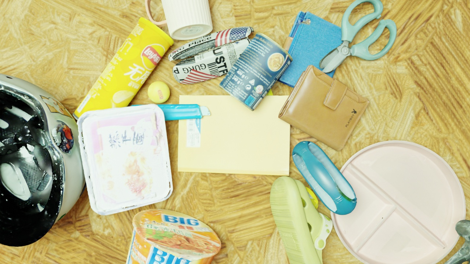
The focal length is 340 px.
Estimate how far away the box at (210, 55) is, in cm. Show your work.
Edge pixels: (168, 57), (253, 29)
Physical size parallel to the image plane ≈ 16.2 cm
Apparent size = √((253 − 168)² + (57 − 29)²) = 89 px
Depth = focal length × physical size / apparent size = 340 × 16.2 / 89 = 61.9 cm
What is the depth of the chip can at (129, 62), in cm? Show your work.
Edge pixels: (146, 19), (76, 118)
Physical size parallel to the image plane ≈ 22.0 cm
Apparent size = √((146 − 76)² + (118 − 19)²) = 121 px
Depth = focal length × physical size / apparent size = 340 × 22.0 / 121 = 61.8 cm
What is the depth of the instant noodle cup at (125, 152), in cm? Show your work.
Edge pixels: (118, 107), (132, 209)
Physical size parallel to the image plane ≈ 17.6 cm
Apparent size = √((132 − 118)² + (209 − 107)²) = 103 px
Depth = focal length × physical size / apparent size = 340 × 17.6 / 103 = 58.1 cm
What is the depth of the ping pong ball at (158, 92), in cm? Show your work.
Edge pixels: (147, 92), (170, 92)
Physical size parallel to the image plane ≈ 4.2 cm
Apparent size = 170 − 147 = 23 px
Depth = focal length × physical size / apparent size = 340 × 4.2 / 23 = 62.1 cm
